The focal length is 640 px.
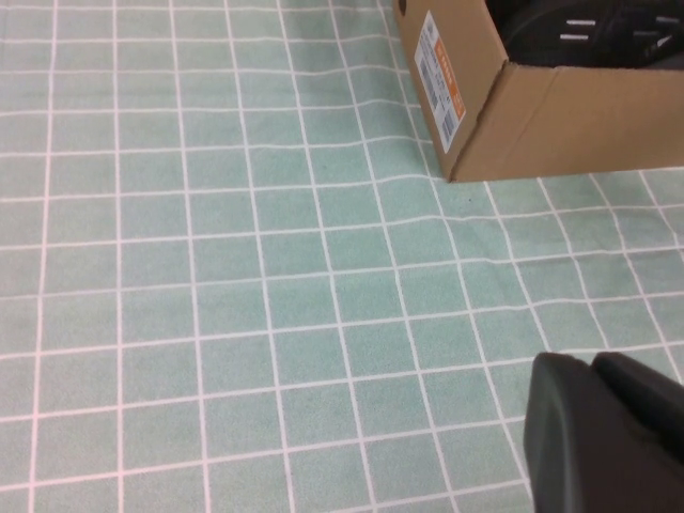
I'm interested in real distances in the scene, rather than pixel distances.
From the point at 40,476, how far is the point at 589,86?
406 millimetres

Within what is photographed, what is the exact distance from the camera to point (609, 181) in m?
0.520

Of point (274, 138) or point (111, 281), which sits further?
point (274, 138)

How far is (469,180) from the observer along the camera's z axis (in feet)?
1.631

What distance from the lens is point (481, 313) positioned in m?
0.445

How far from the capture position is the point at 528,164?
0.492 meters

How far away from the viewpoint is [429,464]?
0.388m

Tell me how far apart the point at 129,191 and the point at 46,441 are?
0.581 ft

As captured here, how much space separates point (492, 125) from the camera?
441 millimetres

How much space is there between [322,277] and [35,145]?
0.226 meters

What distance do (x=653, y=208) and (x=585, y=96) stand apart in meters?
0.133

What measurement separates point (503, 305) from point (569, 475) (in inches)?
15.02

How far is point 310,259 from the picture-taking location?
448 mm

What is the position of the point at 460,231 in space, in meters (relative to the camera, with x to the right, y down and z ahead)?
(0.090, -0.026, 0.476)

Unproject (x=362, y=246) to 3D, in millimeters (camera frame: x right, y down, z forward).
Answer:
(18, -14, 459)

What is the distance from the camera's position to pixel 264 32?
0.553m

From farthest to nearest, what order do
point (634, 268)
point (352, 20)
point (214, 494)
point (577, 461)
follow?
1. point (352, 20)
2. point (634, 268)
3. point (214, 494)
4. point (577, 461)

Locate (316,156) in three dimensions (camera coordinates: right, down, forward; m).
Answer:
(-0.016, -0.084, 0.494)

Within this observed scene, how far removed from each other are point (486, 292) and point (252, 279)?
163 millimetres

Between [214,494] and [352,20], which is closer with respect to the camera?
[214,494]

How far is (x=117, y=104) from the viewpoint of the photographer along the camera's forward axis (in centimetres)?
49.4

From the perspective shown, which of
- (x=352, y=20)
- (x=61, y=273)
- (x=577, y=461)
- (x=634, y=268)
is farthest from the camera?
(x=352, y=20)
